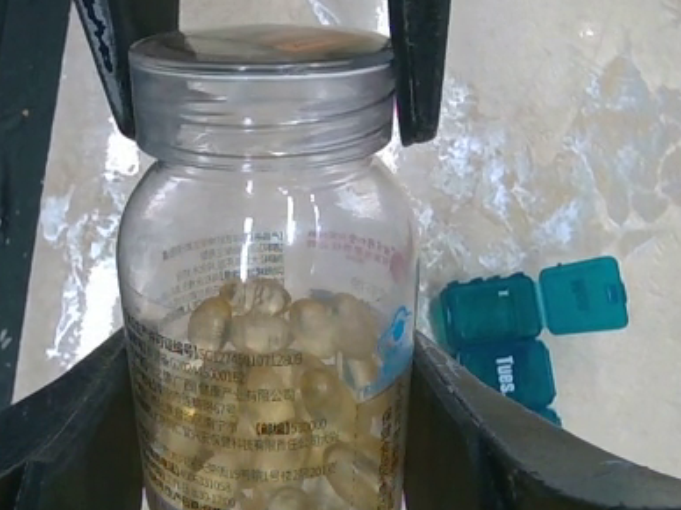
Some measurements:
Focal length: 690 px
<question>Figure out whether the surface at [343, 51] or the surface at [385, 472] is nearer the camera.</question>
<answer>The surface at [343, 51].</answer>
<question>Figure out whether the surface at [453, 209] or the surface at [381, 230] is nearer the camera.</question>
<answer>The surface at [381, 230].</answer>
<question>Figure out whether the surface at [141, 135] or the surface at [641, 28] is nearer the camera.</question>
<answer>The surface at [141, 135].</answer>
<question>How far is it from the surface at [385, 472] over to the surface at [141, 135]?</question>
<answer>2.7 in.</answer>
